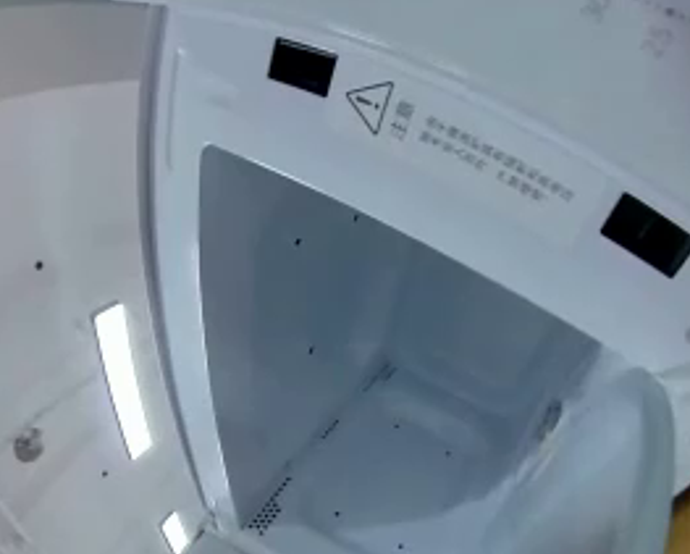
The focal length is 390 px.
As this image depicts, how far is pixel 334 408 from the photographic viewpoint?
1.263 ft

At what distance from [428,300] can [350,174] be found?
0.965 ft

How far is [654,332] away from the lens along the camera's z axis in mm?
80

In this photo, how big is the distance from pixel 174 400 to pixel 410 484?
23.1 cm

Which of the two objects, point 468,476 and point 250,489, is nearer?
point 250,489

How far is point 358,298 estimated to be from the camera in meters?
0.372

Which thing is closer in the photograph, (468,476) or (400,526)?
(400,526)

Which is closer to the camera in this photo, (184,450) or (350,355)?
(184,450)

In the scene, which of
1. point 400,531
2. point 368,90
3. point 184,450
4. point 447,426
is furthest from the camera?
point 447,426

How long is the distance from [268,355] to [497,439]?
0.262m

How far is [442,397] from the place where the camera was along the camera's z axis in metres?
0.425

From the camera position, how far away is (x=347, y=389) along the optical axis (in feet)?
1.325

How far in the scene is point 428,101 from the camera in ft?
0.321

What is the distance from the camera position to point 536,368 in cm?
35.8

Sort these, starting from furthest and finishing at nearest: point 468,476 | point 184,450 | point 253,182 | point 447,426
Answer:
point 447,426 > point 468,476 > point 184,450 > point 253,182

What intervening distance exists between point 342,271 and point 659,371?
261 millimetres

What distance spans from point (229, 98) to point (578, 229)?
10.8 cm

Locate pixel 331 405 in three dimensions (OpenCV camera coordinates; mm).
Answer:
(-17, 118, 381)

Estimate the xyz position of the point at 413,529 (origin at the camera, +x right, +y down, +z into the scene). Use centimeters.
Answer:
(4.5, 21.6, 30.4)

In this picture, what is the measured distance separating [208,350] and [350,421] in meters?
0.236

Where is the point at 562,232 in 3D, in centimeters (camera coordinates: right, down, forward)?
(5.0, -1.3, 8.8)

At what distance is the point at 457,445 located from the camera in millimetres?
387

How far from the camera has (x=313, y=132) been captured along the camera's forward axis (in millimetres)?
119
